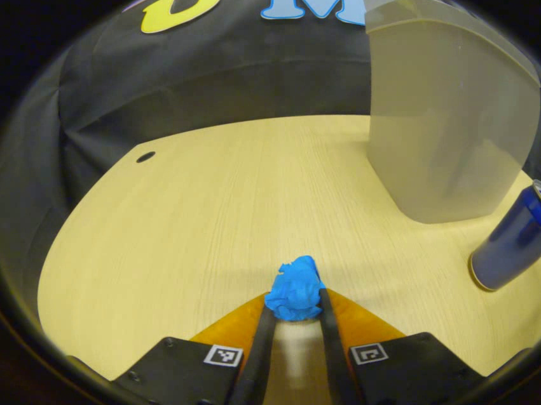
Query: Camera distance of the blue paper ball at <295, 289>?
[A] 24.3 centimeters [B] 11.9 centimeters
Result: [B] 11.9 centimeters
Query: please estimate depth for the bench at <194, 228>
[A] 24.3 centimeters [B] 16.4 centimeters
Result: [A] 24.3 centimeters
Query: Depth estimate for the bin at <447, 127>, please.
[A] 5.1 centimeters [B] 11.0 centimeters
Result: [B] 11.0 centimeters
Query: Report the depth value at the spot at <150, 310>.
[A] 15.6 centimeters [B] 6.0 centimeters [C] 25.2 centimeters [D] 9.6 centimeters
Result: [A] 15.6 centimeters
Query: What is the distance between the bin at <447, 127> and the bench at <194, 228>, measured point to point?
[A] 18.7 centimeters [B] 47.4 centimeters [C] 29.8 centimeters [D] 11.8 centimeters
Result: [C] 29.8 centimeters
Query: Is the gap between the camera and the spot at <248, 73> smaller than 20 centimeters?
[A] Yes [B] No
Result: [B] No
